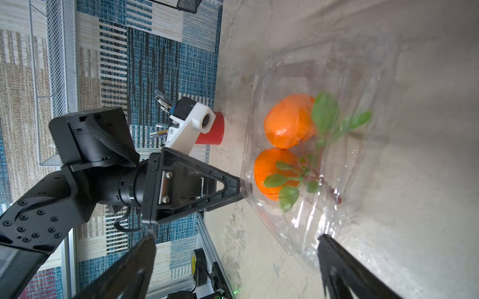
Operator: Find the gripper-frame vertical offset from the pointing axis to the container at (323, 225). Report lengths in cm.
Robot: 7.6 cm down
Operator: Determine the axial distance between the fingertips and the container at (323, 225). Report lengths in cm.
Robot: around 7.7 cm
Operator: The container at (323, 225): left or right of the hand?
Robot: right
